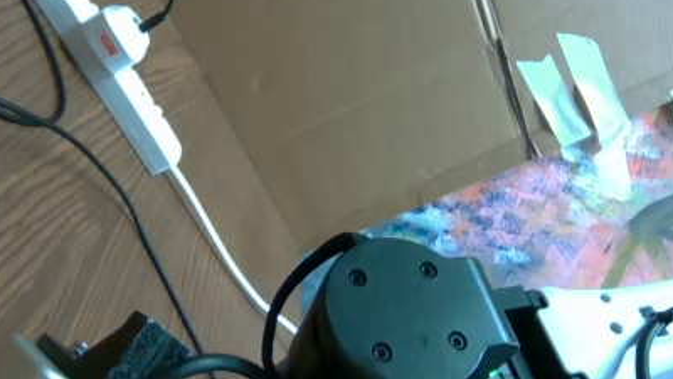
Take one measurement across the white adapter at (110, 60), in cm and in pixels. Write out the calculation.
Actual size ≈ 6.3 cm
Endpoints: (87, 76), (147, 36)
Apparent size = √((147 − 87)² + (76 − 36)²) = 72 px
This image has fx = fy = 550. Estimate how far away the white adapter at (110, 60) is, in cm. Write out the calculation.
Distance from the camera = focal length × actual size / apparent size = 550 × 6.3 / 72 = 48.1 cm
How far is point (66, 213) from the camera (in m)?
0.373
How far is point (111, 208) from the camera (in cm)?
43.2
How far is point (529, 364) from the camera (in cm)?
25.6
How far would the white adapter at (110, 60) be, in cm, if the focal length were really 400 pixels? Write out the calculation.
Distance from the camera = focal length × actual size / apparent size = 400 × 6.3 / 72 = 35.0 cm
